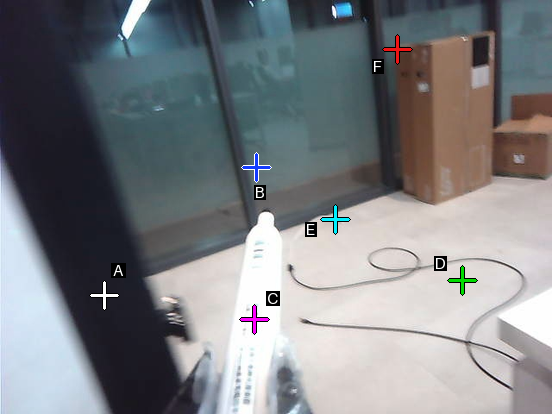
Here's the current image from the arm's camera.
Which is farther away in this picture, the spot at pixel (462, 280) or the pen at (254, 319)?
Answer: the spot at pixel (462, 280)
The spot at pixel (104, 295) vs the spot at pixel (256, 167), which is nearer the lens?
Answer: the spot at pixel (104, 295)
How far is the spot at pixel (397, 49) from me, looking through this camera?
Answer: 2.43 m
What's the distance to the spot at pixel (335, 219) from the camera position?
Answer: 2.63 m
